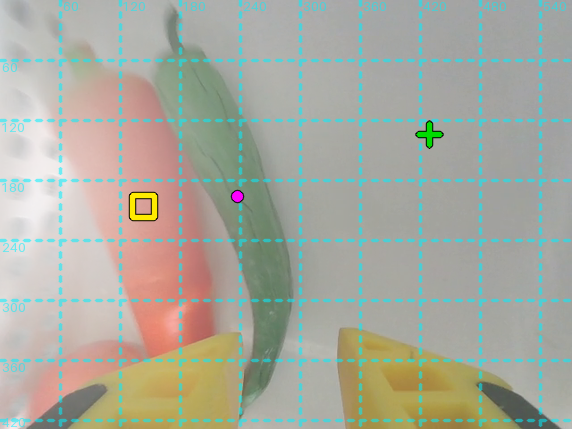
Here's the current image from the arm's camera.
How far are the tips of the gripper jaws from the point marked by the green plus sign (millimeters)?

101 millimeters

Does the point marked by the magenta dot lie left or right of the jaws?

left

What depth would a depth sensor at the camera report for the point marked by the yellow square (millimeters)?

126 millimeters

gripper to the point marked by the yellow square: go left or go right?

left

